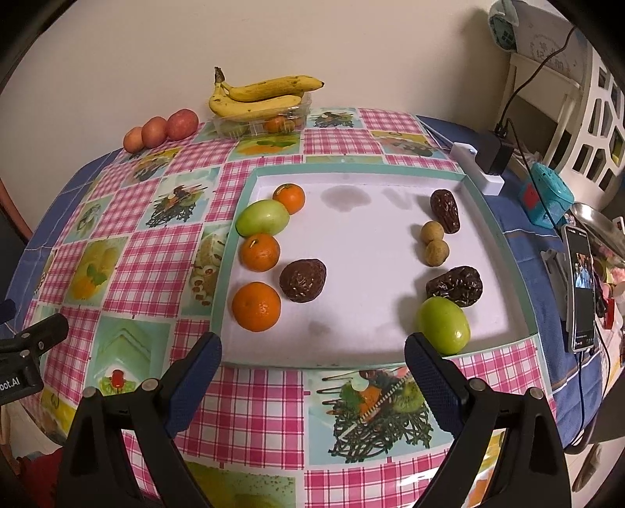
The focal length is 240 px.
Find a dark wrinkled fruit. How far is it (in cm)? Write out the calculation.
Position in the image: (303, 280)
Opposite edges: (279, 281), (325, 281)
Apparent span = 325 − 279 = 46 px
Physical span ≈ 3.8 cm
Distance from the camera = focal length × physical span ÷ apparent span = 240 × 3.8 ÷ 46 = 19.8 cm
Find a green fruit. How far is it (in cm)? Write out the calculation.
Position in the image: (262, 217)
Opposite edges: (236, 220), (290, 215)
Apparent span = √((290 − 236)² + (220 − 215)²) = 54 px
Physical span ≈ 5.4 cm
Distance from the camera = focal length × physical span ÷ apparent span = 240 × 5.4 ÷ 54 = 24.0 cm
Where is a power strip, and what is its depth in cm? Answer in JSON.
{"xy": [481, 168], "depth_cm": 29.4}
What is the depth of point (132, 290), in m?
0.225
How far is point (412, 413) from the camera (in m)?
0.151
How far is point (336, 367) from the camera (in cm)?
16.5
